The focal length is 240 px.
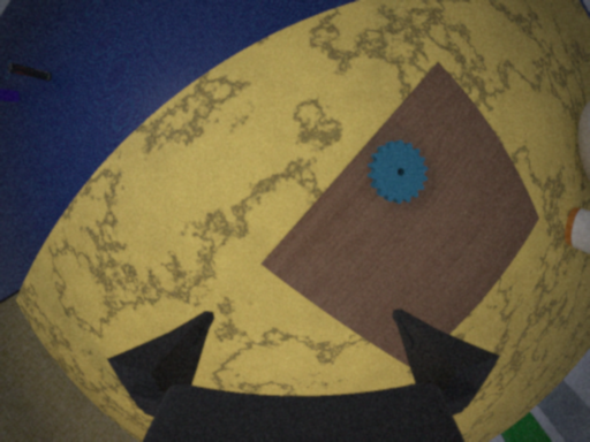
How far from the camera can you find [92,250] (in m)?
0.218

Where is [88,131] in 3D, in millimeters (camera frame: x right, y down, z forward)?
(-1165, -503, 948)

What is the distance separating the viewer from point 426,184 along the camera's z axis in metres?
0.196

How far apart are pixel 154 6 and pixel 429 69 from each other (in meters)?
1.500

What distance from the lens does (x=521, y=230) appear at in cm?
20.4

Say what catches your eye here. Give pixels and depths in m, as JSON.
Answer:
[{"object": "gear", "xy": [388, 172], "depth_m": 0.184}]

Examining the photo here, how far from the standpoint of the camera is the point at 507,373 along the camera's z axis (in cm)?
26.6

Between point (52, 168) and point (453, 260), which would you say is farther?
point (52, 168)

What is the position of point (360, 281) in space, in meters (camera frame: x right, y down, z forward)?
(0.061, 0.057, 0.217)

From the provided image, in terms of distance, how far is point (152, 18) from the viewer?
813 millimetres

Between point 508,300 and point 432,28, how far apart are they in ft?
1.139

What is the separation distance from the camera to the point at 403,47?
16.9 centimetres

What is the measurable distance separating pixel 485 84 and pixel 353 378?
1.218 ft

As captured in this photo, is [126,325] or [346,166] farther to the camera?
[126,325]

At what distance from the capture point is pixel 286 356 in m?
0.241

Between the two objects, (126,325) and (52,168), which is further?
(52,168)

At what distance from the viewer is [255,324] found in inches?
9.10

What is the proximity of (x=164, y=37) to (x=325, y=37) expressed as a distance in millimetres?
1228
